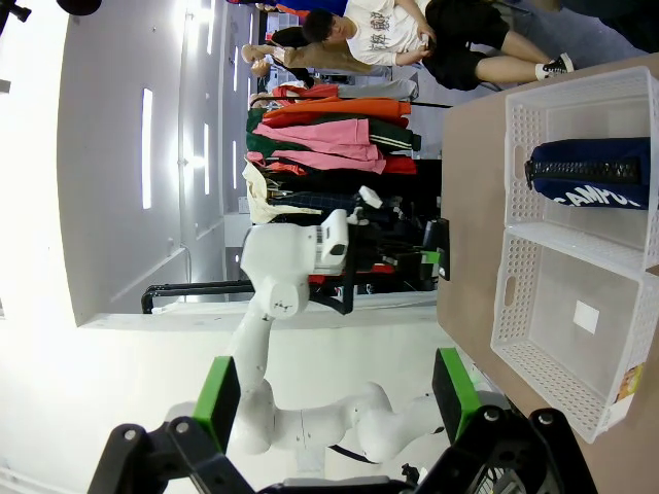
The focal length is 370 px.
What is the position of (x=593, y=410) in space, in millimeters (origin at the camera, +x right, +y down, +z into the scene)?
(350, 210, 379)

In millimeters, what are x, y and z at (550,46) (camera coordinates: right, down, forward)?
(1040, -976, 1366)

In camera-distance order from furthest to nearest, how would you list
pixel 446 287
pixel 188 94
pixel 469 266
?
pixel 188 94 → pixel 446 287 → pixel 469 266

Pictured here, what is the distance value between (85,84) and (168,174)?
1.591m

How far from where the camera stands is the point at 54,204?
5.397 ft

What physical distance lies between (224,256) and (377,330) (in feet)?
13.514

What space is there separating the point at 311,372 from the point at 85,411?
4.731 ft

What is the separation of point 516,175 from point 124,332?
1.943 meters

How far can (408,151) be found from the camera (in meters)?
1.886

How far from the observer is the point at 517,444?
0.086 meters

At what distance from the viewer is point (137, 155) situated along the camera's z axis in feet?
8.864

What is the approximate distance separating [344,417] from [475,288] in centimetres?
46.9

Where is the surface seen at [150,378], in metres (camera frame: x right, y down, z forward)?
(-0.979, 0.684, 1.789)

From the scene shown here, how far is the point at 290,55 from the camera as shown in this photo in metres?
2.602

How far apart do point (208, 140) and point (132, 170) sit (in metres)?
2.237

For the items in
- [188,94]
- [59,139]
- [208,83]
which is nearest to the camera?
[59,139]

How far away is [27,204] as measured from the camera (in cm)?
161.5

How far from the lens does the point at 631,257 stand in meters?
0.323

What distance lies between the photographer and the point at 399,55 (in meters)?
1.886

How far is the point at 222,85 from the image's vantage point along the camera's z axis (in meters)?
5.046

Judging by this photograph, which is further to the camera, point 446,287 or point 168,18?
point 168,18

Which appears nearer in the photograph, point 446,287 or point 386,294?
point 446,287
